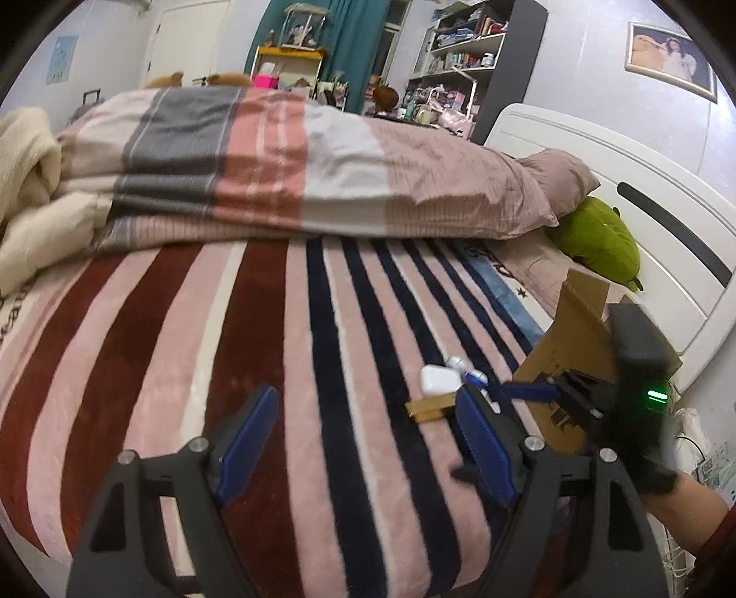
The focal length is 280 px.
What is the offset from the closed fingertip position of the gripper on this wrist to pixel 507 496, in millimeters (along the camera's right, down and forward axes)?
(40, 18, -70)

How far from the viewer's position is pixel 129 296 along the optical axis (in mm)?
275

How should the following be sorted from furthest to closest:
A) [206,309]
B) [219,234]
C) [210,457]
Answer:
[219,234] → [206,309] → [210,457]

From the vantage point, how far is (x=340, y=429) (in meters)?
0.245

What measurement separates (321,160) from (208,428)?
47.0cm

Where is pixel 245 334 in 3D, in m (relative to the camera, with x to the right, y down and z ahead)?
(-0.137, 0.026, 0.298)

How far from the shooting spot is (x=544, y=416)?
11.31 inches

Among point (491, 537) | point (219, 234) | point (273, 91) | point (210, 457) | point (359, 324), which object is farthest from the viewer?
point (273, 91)

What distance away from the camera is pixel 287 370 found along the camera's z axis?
10.96 inches

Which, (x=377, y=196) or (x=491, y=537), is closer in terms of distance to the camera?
(x=491, y=537)

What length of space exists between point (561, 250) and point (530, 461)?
33.61 inches

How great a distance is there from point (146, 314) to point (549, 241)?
3.123 feet

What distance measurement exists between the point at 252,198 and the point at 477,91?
5.708ft

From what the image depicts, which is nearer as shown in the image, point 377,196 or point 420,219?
point 377,196

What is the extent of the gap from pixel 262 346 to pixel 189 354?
0.273 feet

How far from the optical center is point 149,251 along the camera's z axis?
35.2 cm

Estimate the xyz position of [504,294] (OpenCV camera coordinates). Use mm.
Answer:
(293, -36, 548)

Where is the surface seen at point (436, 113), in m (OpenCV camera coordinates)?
(0.420, -1.190, 1.355)

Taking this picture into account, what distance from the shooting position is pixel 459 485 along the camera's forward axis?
0.728 ft

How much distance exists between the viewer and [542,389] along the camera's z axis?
7.57 inches

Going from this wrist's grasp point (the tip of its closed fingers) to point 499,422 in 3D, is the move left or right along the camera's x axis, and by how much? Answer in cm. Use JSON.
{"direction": "right", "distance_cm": 4.6}

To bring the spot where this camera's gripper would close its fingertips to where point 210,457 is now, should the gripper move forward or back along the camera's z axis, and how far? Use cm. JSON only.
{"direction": "back", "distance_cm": 6.4}

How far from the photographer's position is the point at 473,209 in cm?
55.8

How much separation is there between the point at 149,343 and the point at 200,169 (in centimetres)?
30.7

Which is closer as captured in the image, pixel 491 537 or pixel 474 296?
pixel 491 537

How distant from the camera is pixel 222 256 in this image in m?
0.402

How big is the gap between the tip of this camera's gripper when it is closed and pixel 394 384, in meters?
0.183
